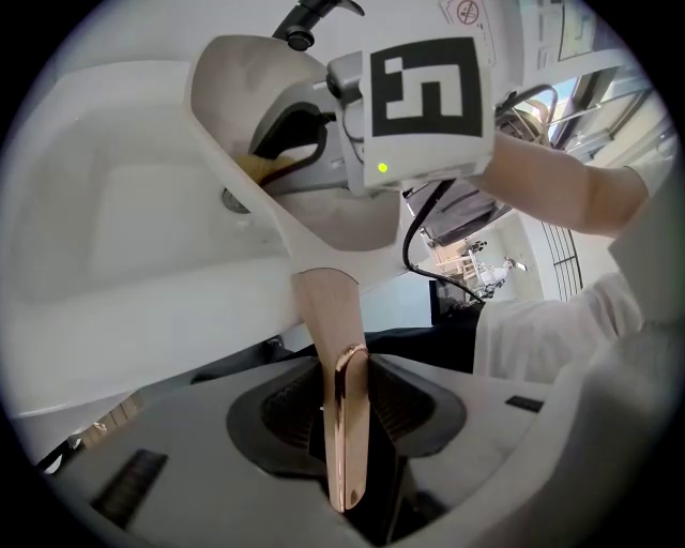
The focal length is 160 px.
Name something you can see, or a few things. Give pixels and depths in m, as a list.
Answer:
- sponge [257,165]: 0.121 m

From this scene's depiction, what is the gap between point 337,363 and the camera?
98 millimetres

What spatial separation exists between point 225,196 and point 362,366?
0.969 feet

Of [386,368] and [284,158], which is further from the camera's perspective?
[284,158]

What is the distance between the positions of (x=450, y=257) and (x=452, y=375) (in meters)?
3.24

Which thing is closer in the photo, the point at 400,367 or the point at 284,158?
the point at 400,367

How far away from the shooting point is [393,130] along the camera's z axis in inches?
2.37

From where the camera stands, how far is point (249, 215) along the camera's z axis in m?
0.23

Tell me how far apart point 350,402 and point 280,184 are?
0.613 feet

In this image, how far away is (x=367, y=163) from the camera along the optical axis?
7.4 centimetres

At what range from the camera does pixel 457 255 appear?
8.471 ft

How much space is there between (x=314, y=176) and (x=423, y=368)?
15.6 centimetres

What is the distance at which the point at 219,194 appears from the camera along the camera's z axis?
0.667 feet

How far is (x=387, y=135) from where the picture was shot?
6.2cm

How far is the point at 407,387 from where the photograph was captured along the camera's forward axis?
6.7 centimetres

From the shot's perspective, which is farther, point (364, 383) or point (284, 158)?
point (284, 158)

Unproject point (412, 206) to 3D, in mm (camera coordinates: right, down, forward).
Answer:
(363, -362, 771)

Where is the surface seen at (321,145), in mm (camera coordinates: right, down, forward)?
(-17, -100, 103)
